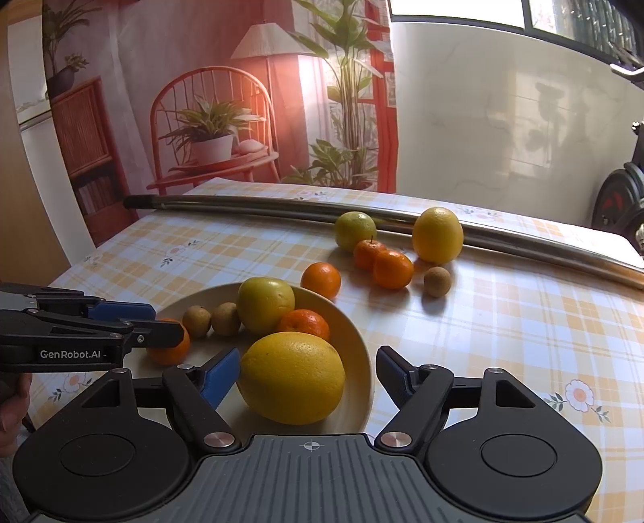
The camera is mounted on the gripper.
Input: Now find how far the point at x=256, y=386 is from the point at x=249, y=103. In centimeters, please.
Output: approximately 97.8 centimeters
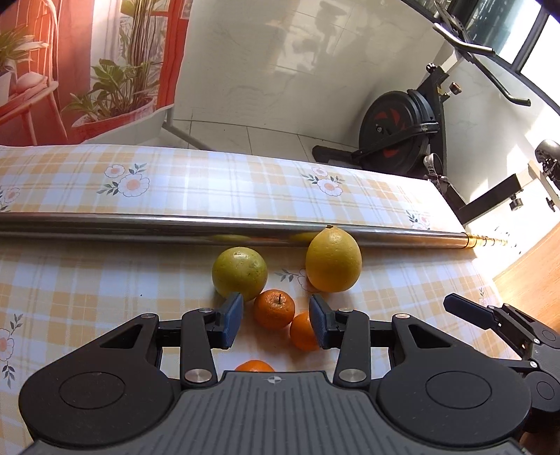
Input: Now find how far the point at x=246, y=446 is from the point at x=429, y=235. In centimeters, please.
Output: approximately 38.7 centimeters
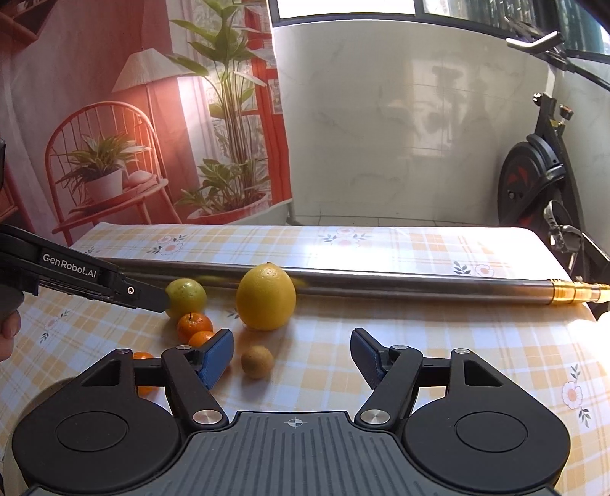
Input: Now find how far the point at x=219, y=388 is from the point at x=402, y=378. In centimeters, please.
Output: approximately 19.5 centimeters
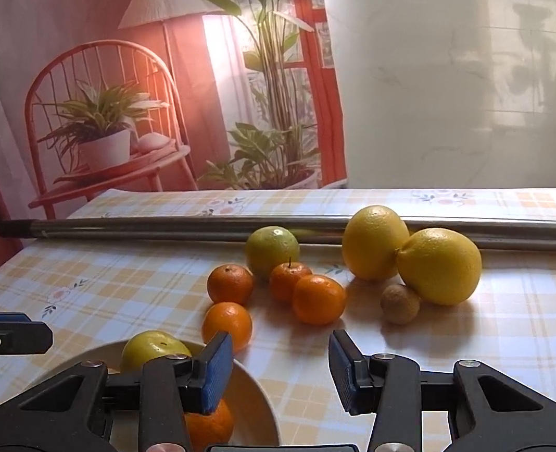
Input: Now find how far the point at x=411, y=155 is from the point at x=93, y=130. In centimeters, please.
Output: approximately 109.3 centimeters
